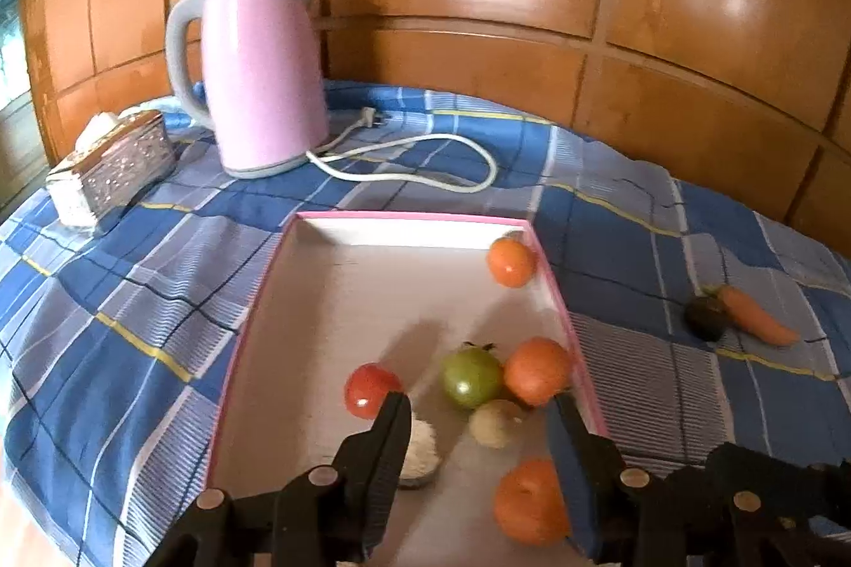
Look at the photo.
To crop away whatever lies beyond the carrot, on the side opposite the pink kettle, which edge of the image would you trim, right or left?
Right.
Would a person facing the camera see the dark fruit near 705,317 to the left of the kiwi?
Yes.
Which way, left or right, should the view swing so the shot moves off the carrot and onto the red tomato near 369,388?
Left.
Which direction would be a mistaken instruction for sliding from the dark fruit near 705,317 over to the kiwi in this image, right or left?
Right.
